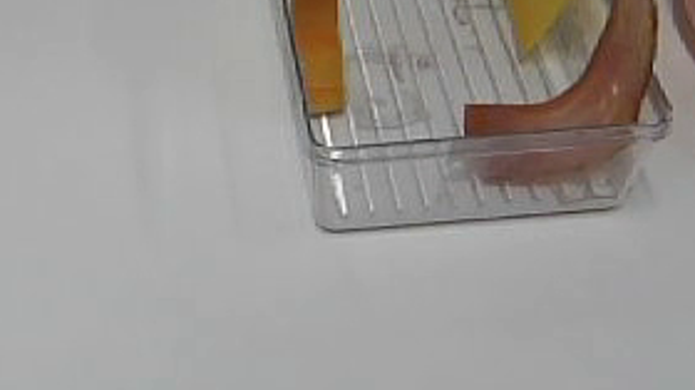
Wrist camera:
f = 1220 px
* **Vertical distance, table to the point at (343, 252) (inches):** 0.0
